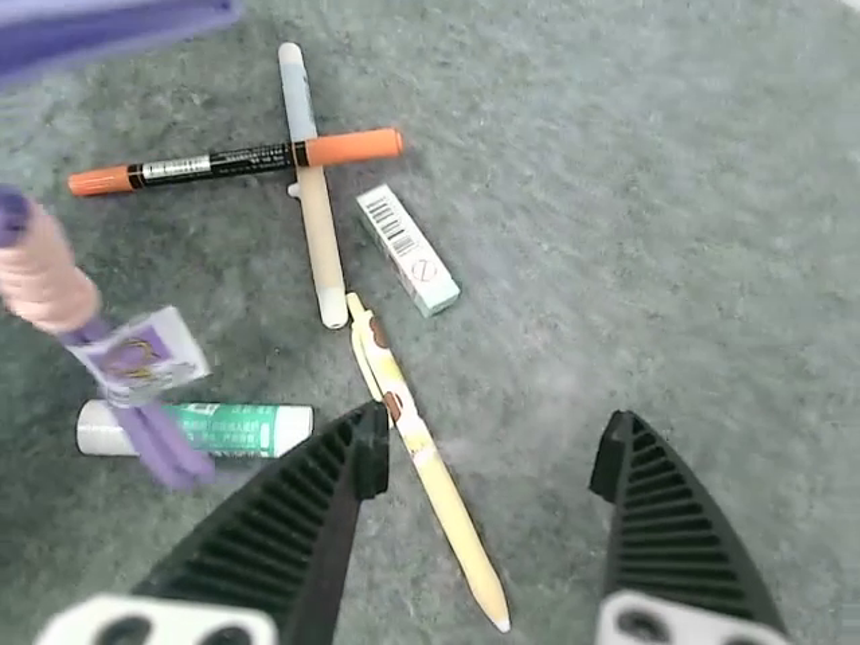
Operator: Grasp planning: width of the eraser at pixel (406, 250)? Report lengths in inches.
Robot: 0.7 in.
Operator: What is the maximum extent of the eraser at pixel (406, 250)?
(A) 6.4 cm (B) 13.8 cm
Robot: A
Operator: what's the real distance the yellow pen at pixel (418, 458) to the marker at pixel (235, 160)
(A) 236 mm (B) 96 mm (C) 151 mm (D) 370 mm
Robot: C
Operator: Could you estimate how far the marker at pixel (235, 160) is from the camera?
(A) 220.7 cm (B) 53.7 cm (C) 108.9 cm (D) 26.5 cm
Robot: D
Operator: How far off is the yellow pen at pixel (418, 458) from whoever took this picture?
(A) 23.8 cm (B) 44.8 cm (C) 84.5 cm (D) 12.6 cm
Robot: A
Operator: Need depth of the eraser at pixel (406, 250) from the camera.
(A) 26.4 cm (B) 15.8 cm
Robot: A
